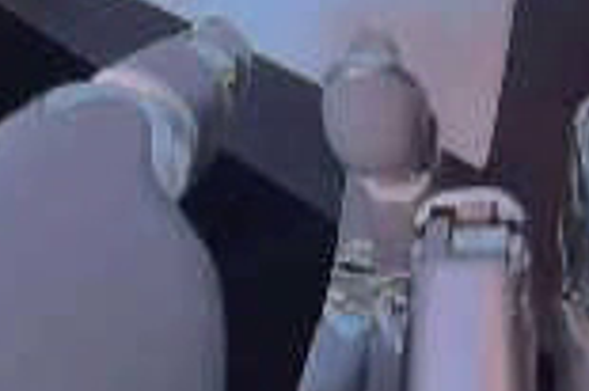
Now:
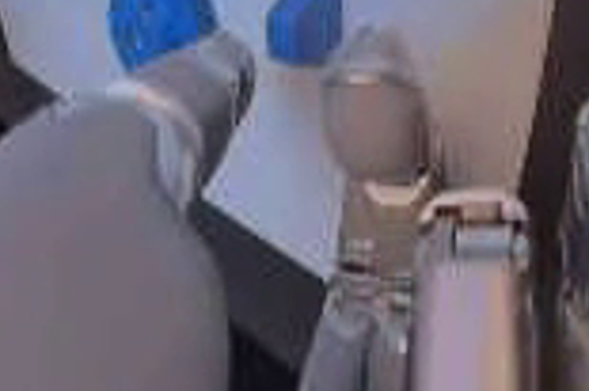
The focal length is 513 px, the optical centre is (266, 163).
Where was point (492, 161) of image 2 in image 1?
out of view
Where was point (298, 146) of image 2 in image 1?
out of view
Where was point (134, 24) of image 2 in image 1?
out of view
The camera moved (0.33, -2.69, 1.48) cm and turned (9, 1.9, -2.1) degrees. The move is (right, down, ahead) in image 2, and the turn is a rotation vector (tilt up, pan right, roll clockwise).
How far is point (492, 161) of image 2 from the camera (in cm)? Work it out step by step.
In image 1: out of view, so can't triangulate
Depth by eye ≈ 13.6 cm
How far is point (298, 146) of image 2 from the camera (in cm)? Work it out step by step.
In image 1: out of view, so can't triangulate
Depth by eye ≈ 19.2 cm
